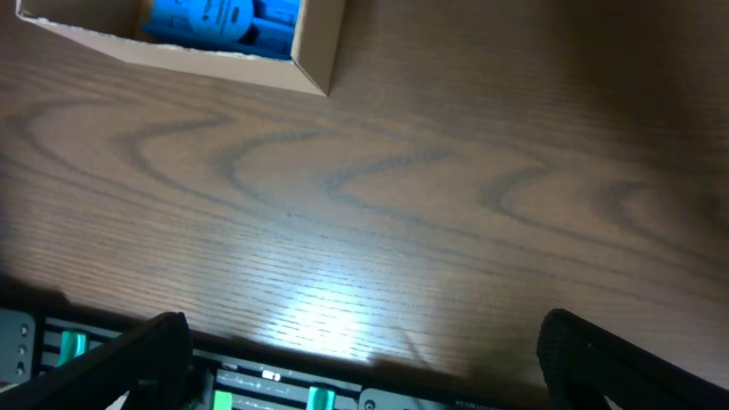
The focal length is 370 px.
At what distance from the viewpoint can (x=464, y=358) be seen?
322 mm

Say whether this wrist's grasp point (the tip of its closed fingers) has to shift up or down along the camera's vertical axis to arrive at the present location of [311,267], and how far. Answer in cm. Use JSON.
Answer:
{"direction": "down", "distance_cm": 2.2}

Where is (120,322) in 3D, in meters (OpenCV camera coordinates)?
(-0.231, 0.114, 0.351)

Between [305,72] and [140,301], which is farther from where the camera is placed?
[140,301]

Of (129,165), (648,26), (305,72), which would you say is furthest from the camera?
(129,165)

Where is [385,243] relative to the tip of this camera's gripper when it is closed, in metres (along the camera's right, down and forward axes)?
(0.021, 0.000, 0.229)

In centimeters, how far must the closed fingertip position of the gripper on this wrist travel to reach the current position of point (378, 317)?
24.3

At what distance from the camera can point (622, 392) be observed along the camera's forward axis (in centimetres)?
6.5

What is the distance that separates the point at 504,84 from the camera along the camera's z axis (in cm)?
30.6

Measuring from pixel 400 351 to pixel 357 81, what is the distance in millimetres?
239

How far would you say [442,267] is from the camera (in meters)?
0.320

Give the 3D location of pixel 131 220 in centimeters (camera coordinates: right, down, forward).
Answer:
(-21.6, 1.6, 34.5)

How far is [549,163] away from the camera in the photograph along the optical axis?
306 mm

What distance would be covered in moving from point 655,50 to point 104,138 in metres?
0.483

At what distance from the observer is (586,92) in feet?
0.985

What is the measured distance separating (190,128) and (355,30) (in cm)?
17.1

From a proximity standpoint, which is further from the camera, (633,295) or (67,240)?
(67,240)

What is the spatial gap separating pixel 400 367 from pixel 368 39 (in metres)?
0.288

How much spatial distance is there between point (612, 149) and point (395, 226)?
0.188m

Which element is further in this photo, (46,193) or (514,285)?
(46,193)

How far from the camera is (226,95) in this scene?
329mm

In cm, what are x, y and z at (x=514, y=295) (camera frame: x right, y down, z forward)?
(13.1, 7.9, 31.5)

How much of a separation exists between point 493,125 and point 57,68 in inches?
15.83

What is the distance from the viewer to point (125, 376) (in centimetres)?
7.2

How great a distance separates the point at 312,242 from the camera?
1.082 ft

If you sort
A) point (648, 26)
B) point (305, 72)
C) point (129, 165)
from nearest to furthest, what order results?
point (305, 72), point (648, 26), point (129, 165)

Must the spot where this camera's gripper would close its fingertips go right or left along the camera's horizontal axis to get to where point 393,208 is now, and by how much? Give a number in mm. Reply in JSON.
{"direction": "right", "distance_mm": 28}
